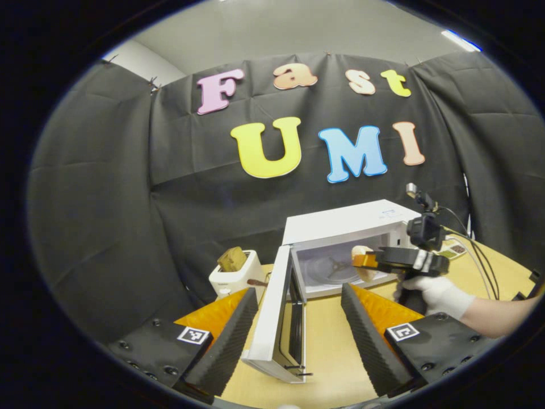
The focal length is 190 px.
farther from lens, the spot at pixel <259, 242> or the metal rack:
can't see any metal rack
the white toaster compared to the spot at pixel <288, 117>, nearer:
white toaster
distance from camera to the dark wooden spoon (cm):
no dark wooden spoon in this image
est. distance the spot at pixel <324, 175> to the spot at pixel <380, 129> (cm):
48.8
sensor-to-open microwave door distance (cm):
20.8
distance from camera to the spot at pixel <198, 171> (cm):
85.4
